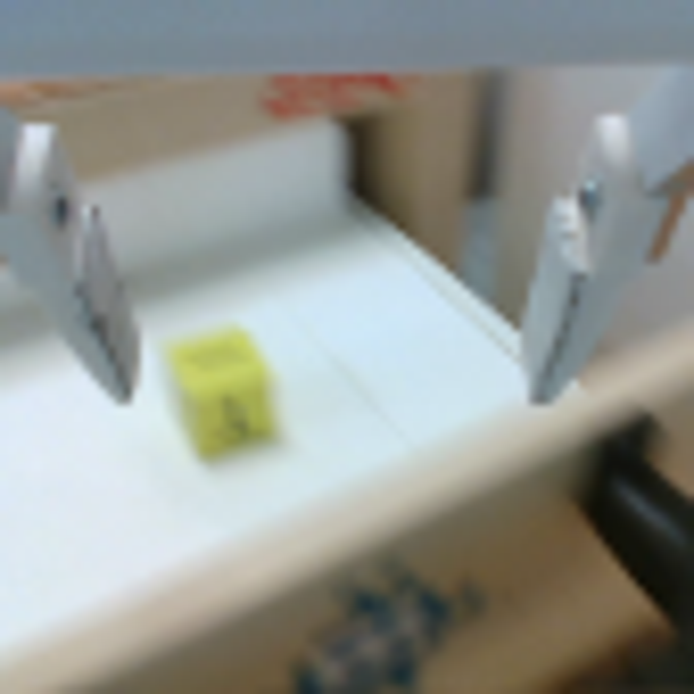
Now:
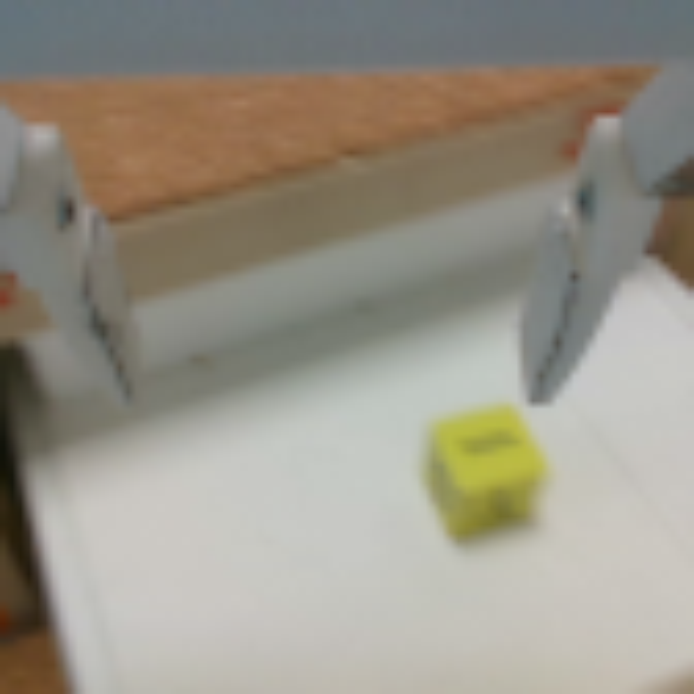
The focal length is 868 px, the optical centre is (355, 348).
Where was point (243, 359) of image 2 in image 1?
[13, 331]
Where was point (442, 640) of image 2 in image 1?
[174, 539]
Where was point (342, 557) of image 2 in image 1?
[87, 481]
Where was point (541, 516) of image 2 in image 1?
[281, 435]
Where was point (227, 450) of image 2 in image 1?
out of view
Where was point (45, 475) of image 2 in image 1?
out of view
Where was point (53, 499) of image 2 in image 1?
out of view
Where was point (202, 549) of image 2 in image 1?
out of view
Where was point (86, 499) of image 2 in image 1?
out of view
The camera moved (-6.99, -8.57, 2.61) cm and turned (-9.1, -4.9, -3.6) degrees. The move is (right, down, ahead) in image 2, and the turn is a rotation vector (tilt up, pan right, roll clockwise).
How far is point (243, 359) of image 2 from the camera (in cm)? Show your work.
In image 1: (13, 331)
Lens distortion: small
With the camera's turn undone = (13, 331) rotated by (9.1, 4.9, 3.6) degrees = (97, 175)
Parallax in y = 175 - 359 = -184 px
Pixels from centre = 175 - 348 = -173 px
Depth = (focal length * move down - pixels from centre * move ahead) / parallax = (868 * (-8.57) - (-173) * 2.61) / (-184) = (-7438.76 - (-451.53)) / (-184) = -6987.23 / (-184) = 38.0 cm
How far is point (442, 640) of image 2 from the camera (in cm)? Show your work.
In image 1: (174, 539)
Lens distortion: small
With the camera's turn undone = (174, 539) rotated by (9.1, 4.9, 3.6) degrees = (246, 388)
Parallax in y = 388 - 640 = -252 px
Pixels from centre = 388 - 348 = 40 px
Depth = (focal length * move down - pixels from centre * move ahead) / parallax = (868 * (-8.57) - 40 * 2.61) / (-252) = (-7438.76 - 104.4) / (-252) = -7543.16 / (-252) = 29.9 cm
